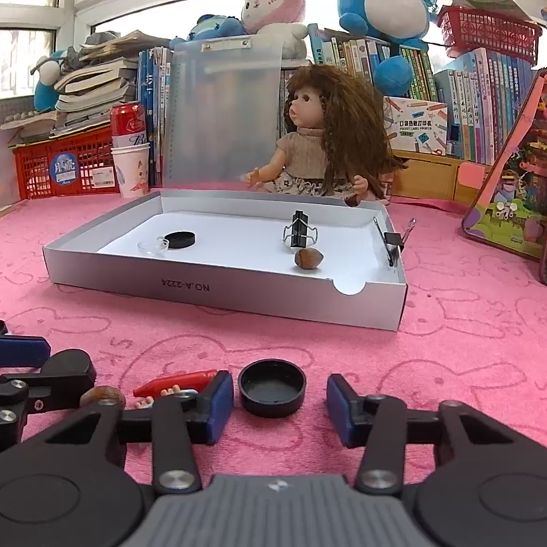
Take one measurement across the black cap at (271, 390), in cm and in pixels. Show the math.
Physical span ≈ 2.8 cm
Edges: (271, 359), (271, 418)
Span in the image = 418 - 359 = 59 px
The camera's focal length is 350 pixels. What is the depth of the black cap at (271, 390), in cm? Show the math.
Distance = focal length * physical span / span in the image = 350 * 2.8 / 59 = 16.6 cm
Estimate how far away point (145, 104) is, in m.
0.585
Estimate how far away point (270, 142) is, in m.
0.584
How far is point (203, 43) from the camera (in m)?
0.537
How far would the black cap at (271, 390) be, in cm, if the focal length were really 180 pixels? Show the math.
Distance = focal length * physical span / span in the image = 180 * 2.8 / 59 = 8.5 cm
